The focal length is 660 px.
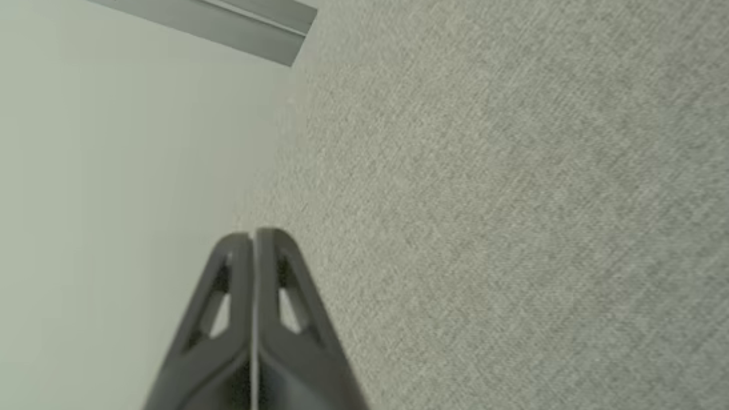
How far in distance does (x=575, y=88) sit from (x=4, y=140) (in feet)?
2.37

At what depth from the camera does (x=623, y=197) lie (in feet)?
0.61

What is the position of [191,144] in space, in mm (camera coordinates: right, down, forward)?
(-216, -76, 802)

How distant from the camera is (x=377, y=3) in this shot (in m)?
0.34

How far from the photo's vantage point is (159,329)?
0.99 metres

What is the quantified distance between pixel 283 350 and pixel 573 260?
133 millimetres

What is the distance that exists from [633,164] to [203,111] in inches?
25.78

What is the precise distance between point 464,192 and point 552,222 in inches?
1.57

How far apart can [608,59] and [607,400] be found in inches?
3.66

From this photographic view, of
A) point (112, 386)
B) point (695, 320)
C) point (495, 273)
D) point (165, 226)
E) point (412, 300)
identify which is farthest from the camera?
point (112, 386)

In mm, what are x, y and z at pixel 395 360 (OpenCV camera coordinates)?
(10, 56, 246)

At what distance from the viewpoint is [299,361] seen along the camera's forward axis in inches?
3.03

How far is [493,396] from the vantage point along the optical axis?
0.677 feet

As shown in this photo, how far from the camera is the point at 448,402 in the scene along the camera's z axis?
0.722ft

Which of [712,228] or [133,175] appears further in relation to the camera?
[133,175]

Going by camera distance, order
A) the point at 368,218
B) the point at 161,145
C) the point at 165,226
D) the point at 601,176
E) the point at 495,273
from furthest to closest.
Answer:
1. the point at 165,226
2. the point at 161,145
3. the point at 368,218
4. the point at 495,273
5. the point at 601,176

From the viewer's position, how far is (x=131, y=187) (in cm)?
81.9

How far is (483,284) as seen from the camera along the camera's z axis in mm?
220

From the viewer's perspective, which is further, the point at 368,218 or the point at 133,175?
the point at 133,175

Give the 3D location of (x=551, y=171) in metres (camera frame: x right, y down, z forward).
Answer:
(0.053, -0.010, 0.209)

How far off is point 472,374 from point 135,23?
608mm

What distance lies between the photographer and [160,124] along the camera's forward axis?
0.77m
